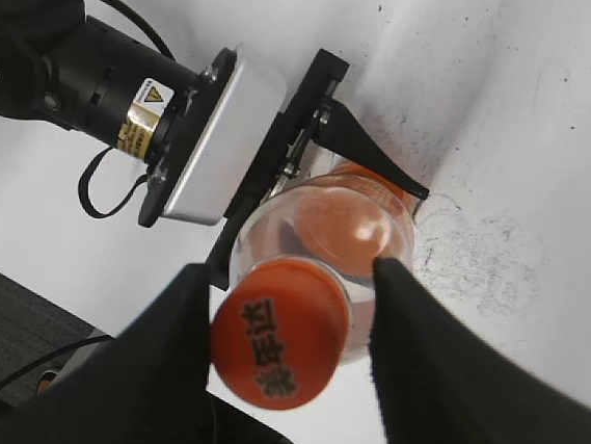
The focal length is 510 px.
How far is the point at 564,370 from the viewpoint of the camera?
12.64 inches

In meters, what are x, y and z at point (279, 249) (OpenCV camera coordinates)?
(-0.004, 0.007, 0.142)

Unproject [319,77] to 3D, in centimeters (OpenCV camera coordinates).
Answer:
(1.2, -7.2, 25.2)

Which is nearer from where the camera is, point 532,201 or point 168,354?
point 168,354

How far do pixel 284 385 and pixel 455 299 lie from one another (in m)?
0.252

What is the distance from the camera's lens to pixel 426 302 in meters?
0.097

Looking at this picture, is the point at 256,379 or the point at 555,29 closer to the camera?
the point at 256,379

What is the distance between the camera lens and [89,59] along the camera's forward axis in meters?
0.230

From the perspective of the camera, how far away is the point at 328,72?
252 millimetres

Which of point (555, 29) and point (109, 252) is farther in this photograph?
point (109, 252)

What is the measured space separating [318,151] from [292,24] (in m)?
0.083

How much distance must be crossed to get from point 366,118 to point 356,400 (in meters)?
0.193

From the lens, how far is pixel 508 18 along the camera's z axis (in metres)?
0.293

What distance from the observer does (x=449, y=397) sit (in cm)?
7.0

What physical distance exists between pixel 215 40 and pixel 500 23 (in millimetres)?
179

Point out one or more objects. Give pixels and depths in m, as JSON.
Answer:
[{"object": "orange cap", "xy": [278, 345], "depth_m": 0.102}]

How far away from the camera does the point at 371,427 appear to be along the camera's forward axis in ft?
1.181

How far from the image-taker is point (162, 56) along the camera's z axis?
248 millimetres
